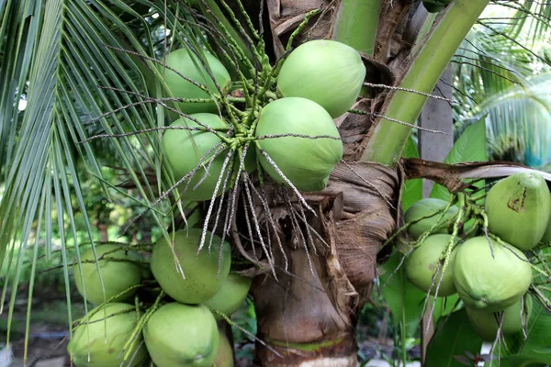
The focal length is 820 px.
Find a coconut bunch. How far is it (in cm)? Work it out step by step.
Pixel: (258, 119)
Endpoints: (163, 145), (359, 90)
Size in pixels = sqrt((359 - 163)^2 + (145 - 90)^2) = 204 px
Actual size: about 41.4 cm
Distance = focal length * actual size / size in pixels = 820 * 41.4 / 204 = 166.4 cm
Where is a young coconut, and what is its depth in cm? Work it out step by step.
Pixel: (298, 150)
Endpoints: (275, 100), (322, 188)
Size in pixels = sqrt((322 - 275)^2 + (188 - 100)^2) = 100 px
Actual size: about 19.5 cm
Distance = focal length * actual size / size in pixels = 820 * 19.5 / 100 = 159.9 cm
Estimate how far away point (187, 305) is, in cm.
190.7
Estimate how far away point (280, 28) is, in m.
2.056
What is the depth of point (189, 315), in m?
1.877
